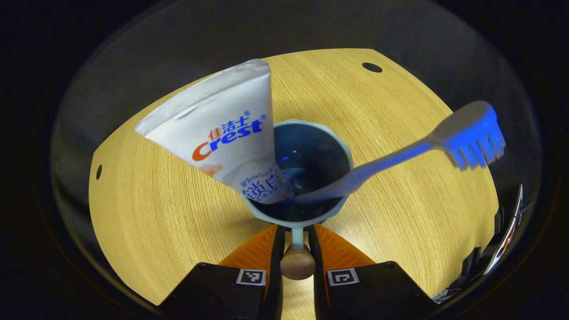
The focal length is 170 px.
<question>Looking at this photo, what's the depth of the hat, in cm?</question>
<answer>Not in frame</answer>
<question>Say the depth of the wooden table near 174,219. (in cm)</question>
<answer>22</answer>
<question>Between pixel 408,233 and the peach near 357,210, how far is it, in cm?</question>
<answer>Not found</answer>
<question>At which pixel can you see the wooden knob, and how far away, in cm?</question>
<answer>297,263, 8cm</answer>
